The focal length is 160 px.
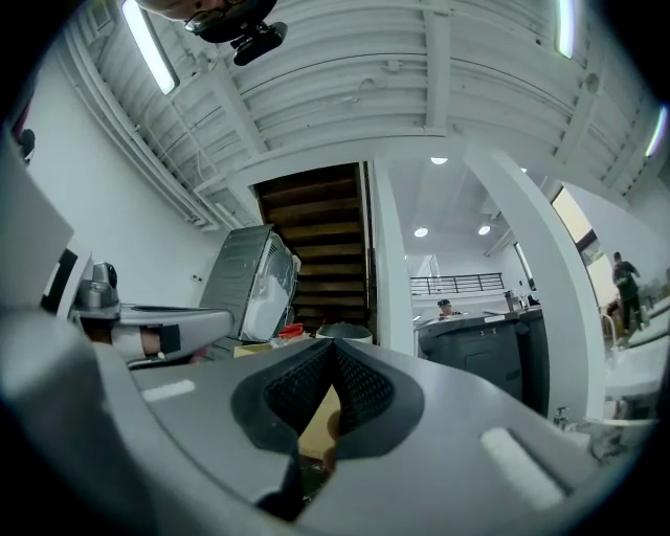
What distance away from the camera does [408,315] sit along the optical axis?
0.617m

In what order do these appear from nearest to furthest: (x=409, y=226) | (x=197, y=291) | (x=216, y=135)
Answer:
1. (x=216, y=135)
2. (x=197, y=291)
3. (x=409, y=226)

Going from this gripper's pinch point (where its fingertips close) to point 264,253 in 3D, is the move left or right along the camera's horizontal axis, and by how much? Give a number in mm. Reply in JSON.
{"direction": "left", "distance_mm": 501}

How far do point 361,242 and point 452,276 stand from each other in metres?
6.312

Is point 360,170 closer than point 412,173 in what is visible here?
Yes

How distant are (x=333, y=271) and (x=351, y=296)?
1.696ft

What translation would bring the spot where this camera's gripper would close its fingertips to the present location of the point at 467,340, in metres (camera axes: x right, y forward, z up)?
(0.627, 0.462, -0.316)

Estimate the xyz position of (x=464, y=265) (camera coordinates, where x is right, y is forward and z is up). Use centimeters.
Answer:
(578.4, 595.1, -11.5)

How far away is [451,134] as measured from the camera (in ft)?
3.029

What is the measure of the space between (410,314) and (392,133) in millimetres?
1341

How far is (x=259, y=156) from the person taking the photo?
1265mm

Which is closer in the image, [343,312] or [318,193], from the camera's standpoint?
[318,193]

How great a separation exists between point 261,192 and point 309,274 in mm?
1268

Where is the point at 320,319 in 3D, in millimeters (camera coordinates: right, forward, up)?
(-256, 2522, -950)

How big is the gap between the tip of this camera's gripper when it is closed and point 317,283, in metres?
2.265

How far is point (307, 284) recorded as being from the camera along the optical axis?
2385 mm

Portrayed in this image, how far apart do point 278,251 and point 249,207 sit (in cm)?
112.3

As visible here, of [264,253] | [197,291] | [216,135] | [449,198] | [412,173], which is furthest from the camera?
[449,198]

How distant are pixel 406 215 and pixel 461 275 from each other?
3.692 m

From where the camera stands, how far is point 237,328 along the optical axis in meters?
0.789

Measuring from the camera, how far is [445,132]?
0.918 meters

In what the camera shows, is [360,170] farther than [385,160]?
Yes

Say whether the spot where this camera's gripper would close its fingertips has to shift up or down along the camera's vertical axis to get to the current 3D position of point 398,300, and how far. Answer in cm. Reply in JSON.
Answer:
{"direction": "down", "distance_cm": 11.5}

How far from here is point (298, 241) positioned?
2.022 metres

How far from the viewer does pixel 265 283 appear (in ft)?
3.391

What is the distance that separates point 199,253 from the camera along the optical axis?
2.110m

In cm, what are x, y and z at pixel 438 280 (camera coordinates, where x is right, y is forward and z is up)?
(454.2, 627.3, -76.7)
